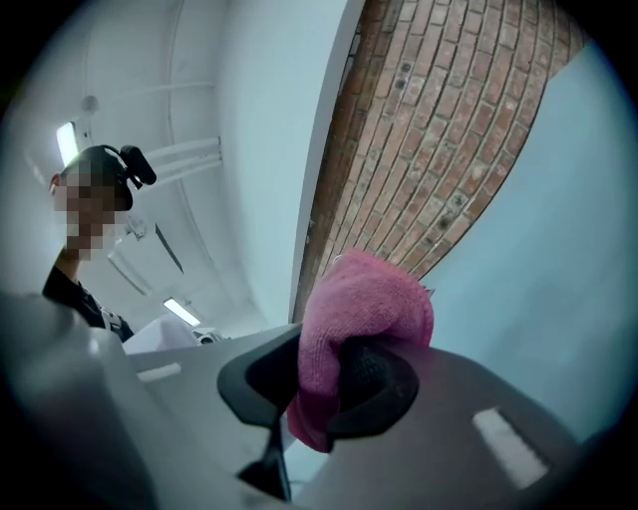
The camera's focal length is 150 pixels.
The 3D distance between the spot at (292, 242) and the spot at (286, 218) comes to 162 millimeters.
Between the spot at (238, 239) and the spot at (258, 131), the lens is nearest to the spot at (258, 131).
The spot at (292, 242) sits 961 millimeters from the camera.
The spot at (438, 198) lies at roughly 424 millimeters from the camera.
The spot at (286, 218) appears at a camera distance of 890 millimeters.
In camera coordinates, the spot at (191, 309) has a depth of 2705 millimeters.
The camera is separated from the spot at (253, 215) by 1244 millimeters.
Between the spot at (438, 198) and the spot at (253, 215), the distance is 1304 millimeters.
